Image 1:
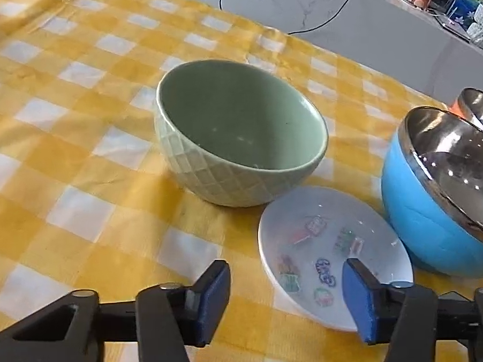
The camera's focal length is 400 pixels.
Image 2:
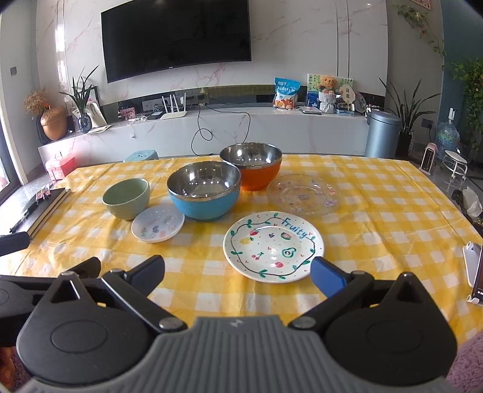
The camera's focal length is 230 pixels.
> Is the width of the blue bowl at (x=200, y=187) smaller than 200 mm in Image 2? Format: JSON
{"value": true}
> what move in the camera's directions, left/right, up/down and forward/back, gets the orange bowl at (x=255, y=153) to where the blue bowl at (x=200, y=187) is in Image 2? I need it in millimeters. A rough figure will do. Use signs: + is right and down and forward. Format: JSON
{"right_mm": -106, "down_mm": 81, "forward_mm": -82}
